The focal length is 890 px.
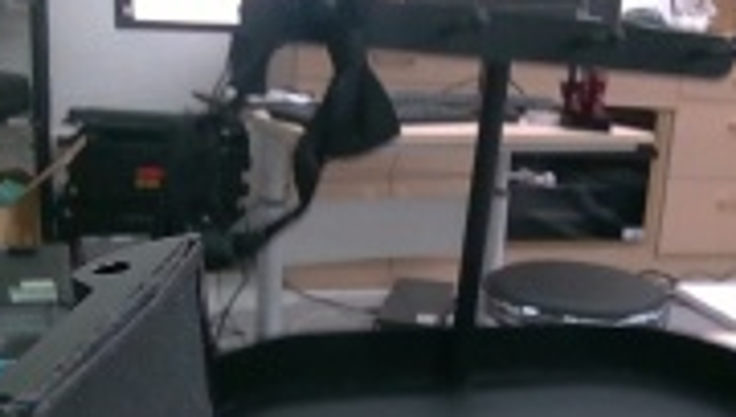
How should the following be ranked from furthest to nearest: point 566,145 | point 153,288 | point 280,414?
point 566,145 → point 280,414 → point 153,288

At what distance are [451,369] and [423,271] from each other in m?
1.804

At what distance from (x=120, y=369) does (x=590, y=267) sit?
5.165 ft

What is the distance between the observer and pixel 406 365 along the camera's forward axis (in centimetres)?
44.7

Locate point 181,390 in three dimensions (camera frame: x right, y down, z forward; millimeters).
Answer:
(-18, 18, 90)

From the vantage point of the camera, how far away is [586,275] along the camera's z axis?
1.540m

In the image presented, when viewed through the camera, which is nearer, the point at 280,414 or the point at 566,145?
the point at 280,414

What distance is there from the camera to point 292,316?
8.170 feet

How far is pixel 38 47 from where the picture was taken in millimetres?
2758

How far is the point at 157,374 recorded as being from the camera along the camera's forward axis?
0.084m

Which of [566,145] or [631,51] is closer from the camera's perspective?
[631,51]

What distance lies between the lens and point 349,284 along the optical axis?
240.5 cm

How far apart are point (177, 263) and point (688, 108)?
10.254 ft

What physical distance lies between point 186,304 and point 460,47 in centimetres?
31.6

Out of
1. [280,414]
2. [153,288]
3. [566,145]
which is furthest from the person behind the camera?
[566,145]

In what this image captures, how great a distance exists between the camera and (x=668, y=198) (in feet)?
9.956

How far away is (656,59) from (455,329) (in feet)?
0.545

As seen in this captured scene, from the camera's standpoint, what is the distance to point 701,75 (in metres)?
0.423

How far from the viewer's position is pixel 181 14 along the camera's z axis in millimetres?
1694

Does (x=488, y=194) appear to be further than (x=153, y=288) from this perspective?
Yes

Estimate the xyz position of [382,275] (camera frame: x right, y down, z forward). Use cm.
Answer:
(4.3, 18.3, 239.6)

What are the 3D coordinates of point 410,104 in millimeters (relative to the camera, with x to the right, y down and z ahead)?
(92, -215, 1845)
